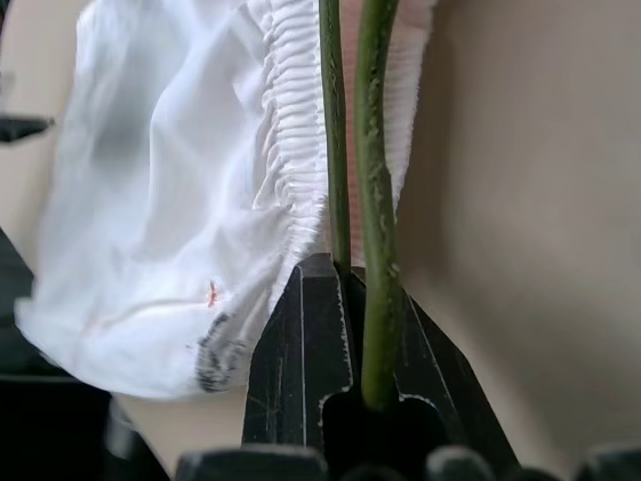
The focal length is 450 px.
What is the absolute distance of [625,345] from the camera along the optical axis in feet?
0.34

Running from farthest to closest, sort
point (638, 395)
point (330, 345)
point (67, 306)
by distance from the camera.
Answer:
point (67, 306), point (638, 395), point (330, 345)

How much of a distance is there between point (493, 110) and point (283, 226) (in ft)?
0.22

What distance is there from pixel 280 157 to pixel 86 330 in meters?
0.16

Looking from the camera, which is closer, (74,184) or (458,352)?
(458,352)

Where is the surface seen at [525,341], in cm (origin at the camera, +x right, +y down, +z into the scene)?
(5.2, 2.5, 11.5)

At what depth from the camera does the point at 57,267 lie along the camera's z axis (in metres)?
0.28

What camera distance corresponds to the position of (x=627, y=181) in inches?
4.22

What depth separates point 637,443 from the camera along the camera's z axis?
99 mm

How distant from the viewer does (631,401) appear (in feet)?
0.33

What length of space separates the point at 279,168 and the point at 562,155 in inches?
2.84

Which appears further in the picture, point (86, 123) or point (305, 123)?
point (86, 123)

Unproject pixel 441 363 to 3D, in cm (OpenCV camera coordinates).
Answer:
(1.7, 1.7, 6.4)

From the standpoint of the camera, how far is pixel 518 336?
116 mm

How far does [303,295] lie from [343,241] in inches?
0.88

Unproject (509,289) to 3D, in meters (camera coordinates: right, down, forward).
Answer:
(0.049, 0.013, 0.119)

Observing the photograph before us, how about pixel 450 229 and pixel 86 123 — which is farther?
pixel 86 123

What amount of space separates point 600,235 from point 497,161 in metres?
0.03

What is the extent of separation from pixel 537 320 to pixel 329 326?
0.07 metres

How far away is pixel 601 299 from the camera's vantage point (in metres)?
0.11

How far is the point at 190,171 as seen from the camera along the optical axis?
7.16 inches

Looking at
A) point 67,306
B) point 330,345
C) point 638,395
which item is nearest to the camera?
point 330,345

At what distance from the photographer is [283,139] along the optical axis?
0.384ft
